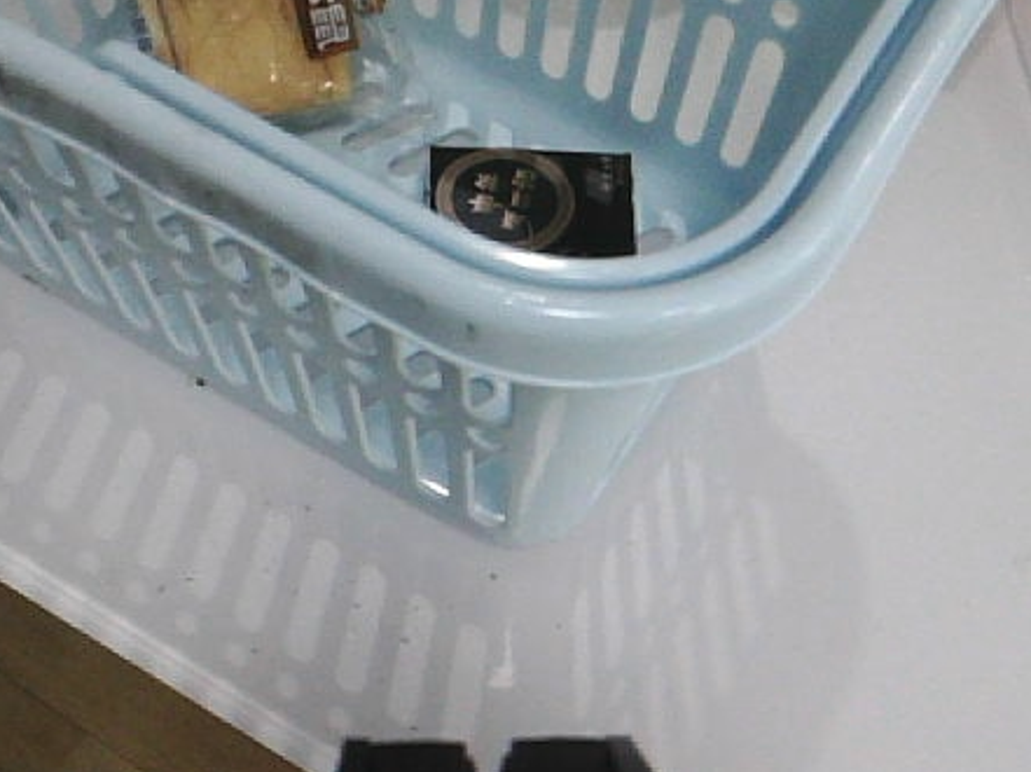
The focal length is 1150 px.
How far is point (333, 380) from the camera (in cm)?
32.5
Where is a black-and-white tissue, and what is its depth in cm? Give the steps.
Location: (534, 197)
Edge pixels: (429, 198), (632, 207)
Span in pixels = sqrt((632 - 429)**2 + (207 - 198)**2) = 203 px
Real span ~ 7.2 cm
Depth = focal length * real span / span in pixels = 1150 * 7.2 / 203 = 40.8 cm
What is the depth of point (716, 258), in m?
0.210
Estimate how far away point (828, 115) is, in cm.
22.5
